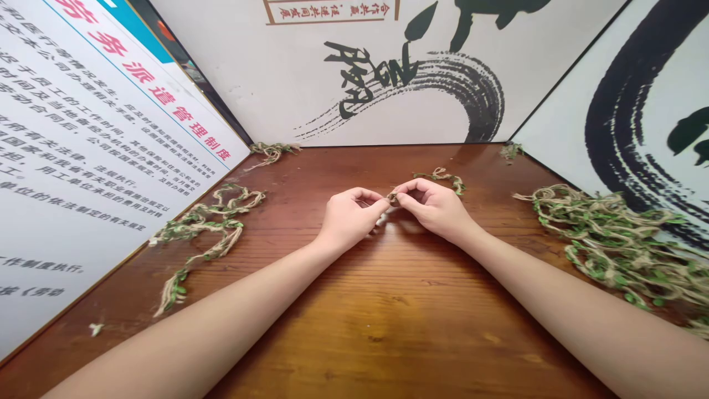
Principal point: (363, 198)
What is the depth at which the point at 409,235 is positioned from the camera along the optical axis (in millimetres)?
276

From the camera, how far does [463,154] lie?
0.456 m

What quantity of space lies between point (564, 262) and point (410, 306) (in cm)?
23.3

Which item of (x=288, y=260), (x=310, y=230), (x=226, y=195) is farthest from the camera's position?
(x=226, y=195)

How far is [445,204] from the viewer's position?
0.725 ft

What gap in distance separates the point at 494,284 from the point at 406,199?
0.178 m

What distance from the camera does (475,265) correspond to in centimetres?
23.7

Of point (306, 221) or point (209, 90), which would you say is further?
point (209, 90)

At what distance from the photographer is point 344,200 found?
24.0cm

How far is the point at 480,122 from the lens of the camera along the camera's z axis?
429 mm

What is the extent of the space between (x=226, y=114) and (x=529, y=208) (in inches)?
26.97

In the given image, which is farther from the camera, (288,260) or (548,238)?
(548,238)

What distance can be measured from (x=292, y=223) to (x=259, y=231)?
0.185 feet

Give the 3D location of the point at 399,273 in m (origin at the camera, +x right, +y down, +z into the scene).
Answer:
(0.047, 0.131, 0.230)

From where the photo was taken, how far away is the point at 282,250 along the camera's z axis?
0.261 meters

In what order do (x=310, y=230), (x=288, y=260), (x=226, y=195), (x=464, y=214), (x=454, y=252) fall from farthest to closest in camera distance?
(x=226, y=195) > (x=310, y=230) > (x=454, y=252) > (x=464, y=214) > (x=288, y=260)

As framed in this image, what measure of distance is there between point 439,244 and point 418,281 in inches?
2.96

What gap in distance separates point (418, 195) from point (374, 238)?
0.380ft

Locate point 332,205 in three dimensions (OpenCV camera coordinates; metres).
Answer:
(-0.043, 0.011, 0.236)

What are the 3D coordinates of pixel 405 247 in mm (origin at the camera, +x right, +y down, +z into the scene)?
(60, 96, 256)

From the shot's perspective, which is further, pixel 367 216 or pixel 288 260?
pixel 367 216

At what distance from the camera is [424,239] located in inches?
10.59

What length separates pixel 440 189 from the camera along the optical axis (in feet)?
0.755
